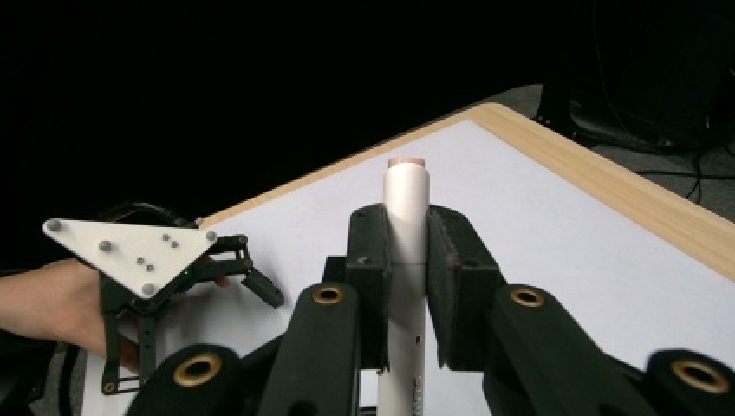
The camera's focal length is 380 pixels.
What is the distance between the camera and pixel [486, 156]? Reply in plain English.
The depth is 0.454 metres.
Is pixel [616, 117] more than 0.8 metres from where the picture was taken?
Yes.
Estimate the distance from the camera to the white cylindrical plastic marker at [408, 215]. Reply in plain English.
Around 0.093 metres.
Is pixel [174, 271] nearer to the point the photo was taken from than pixel [604, 184]?
Yes.
What distance separates the white cylindrical plastic marker at [408, 215] from pixel [174, 271]? Reply in plain English.
The distance is about 0.203 metres.
Next: pixel [562, 115] or pixel [42, 290], which is closer to the camera? Reply in plain English.
Pixel [42, 290], it seems.
need distance pixel [42, 290] to pixel [555, 177]
Reply in plain English.
Best guess: 0.472 metres.
Pixel [555, 177] — depth? Reply in plain English.
About 0.410 metres.
